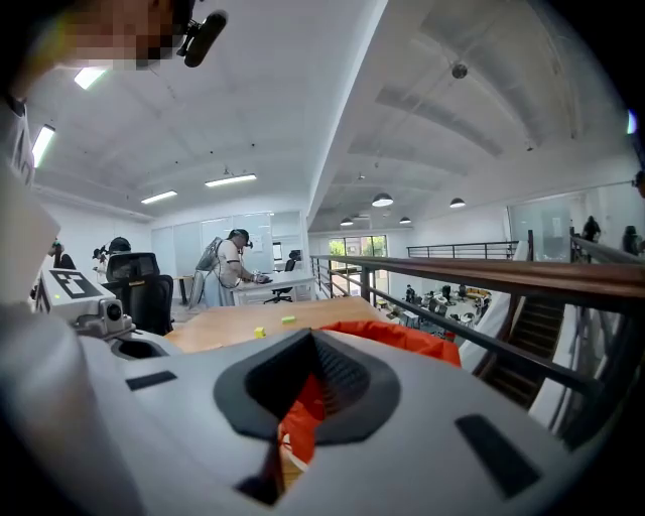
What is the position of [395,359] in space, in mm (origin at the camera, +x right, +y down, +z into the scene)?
(40, 51, 62)

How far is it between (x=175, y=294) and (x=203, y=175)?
147.68 inches

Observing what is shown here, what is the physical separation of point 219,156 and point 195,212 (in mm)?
1928

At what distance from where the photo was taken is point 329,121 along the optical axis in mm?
1276

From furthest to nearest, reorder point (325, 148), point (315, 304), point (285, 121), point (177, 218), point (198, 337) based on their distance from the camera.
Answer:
1. point (177, 218)
2. point (285, 121)
3. point (325, 148)
4. point (315, 304)
5. point (198, 337)

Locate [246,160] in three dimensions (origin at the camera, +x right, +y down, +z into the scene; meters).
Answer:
(-1.692, -2.386, 3.224)

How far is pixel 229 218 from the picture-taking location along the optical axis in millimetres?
3983

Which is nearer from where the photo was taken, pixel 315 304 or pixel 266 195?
pixel 315 304

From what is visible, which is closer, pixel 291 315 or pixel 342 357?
pixel 342 357

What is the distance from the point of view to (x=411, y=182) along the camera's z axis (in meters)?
4.20

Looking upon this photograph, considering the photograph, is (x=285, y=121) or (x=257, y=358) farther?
(x=285, y=121)

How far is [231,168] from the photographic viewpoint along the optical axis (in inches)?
133.67

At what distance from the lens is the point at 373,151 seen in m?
3.03

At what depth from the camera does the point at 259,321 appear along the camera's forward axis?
66.5 cm

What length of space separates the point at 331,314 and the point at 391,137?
3.69 meters

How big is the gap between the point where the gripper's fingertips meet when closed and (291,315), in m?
0.67

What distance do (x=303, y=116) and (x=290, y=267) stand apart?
2907 mm

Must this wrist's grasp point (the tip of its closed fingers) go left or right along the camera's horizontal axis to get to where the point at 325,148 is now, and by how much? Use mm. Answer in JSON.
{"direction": "right", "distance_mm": 132}

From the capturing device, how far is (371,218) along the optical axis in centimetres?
575.1

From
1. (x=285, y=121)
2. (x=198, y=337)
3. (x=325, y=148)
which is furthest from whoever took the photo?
(x=285, y=121)

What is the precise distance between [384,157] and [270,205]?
3.25m

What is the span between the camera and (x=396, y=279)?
5586mm

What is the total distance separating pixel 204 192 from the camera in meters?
3.78

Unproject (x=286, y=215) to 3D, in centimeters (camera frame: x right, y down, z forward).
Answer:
(-82.8, -123.3, 438.0)

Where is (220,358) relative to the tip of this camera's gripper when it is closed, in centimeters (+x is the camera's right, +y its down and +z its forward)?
(-3.6, -0.6, -5.1)

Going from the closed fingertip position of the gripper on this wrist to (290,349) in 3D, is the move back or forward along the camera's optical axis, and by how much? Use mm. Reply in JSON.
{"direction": "back", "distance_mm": 24}

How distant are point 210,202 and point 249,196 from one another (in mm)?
1242
